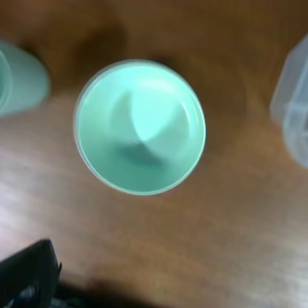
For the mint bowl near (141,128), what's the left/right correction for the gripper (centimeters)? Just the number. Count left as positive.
+5.4
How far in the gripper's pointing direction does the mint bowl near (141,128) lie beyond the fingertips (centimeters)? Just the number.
20.5
